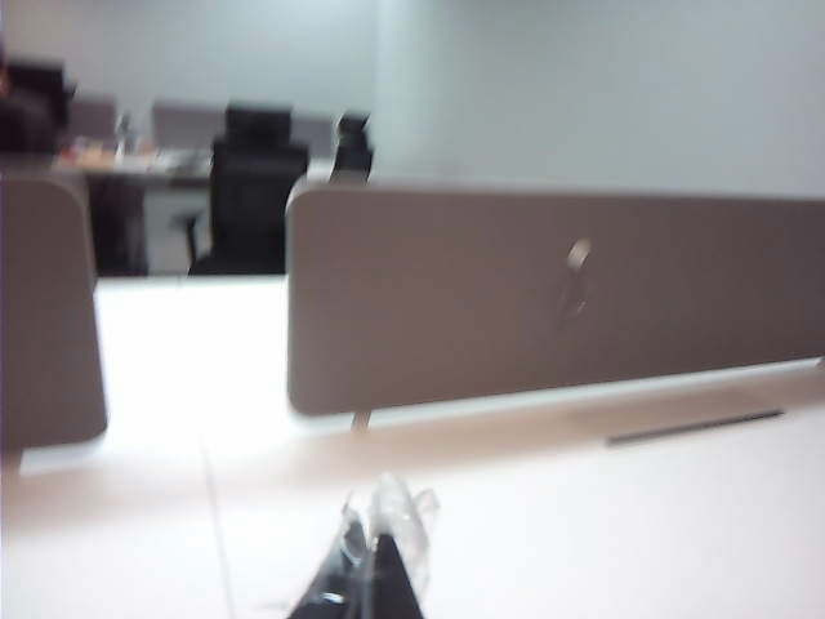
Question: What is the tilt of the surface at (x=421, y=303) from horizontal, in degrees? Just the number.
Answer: 89

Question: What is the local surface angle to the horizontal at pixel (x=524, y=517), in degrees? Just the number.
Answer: 0

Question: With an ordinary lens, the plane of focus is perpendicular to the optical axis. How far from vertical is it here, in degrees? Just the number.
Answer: 18

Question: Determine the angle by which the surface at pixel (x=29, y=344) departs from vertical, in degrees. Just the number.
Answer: 3

